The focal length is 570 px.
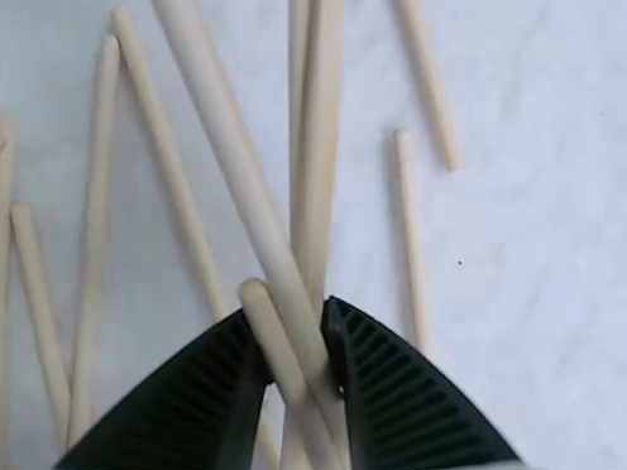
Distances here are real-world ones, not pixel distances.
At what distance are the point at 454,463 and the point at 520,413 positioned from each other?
0.298ft

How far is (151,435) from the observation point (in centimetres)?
9.1

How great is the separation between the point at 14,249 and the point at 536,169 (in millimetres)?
154

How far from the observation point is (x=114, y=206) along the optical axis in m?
0.17

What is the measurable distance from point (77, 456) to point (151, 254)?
9.1 centimetres

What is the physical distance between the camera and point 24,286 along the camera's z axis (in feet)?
0.56

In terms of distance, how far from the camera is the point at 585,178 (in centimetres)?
16.0

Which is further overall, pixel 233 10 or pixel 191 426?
pixel 233 10

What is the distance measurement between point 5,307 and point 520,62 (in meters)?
0.17

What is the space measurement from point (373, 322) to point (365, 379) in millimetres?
19

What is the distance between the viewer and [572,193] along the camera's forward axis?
0.16m

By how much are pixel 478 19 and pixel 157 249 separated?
0.11 m

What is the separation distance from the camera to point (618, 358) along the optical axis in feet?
0.53

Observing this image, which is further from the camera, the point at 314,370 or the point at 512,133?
the point at 512,133

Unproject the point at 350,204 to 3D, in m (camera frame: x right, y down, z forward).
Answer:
(0.011, -0.009, 0.166)

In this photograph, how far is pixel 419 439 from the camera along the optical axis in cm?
9.0

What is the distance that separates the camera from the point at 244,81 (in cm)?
16.7

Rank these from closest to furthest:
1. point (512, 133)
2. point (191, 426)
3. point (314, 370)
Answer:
point (191, 426)
point (314, 370)
point (512, 133)

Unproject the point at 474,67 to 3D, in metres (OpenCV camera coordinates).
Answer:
(0.046, -0.048, 0.162)

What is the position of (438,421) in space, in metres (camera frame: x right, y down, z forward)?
(0.021, 0.031, 0.094)

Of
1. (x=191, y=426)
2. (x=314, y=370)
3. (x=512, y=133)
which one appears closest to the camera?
(x=191, y=426)

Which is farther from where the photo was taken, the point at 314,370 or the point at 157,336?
the point at 157,336

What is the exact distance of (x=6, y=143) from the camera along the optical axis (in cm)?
17.1
